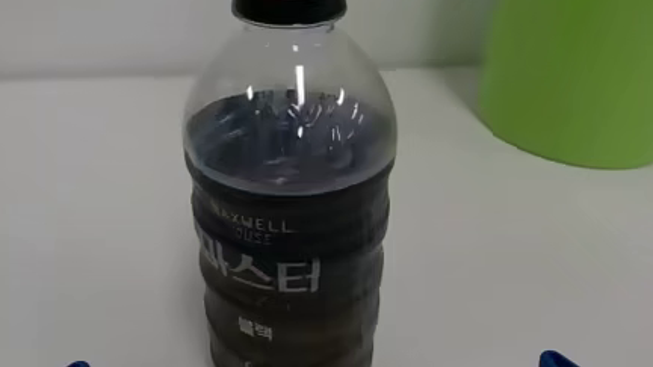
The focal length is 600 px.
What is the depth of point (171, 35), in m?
0.500
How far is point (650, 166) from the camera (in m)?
0.413
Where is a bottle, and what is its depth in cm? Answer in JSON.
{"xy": [289, 181], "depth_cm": 16.7}
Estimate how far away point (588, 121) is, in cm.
38.9
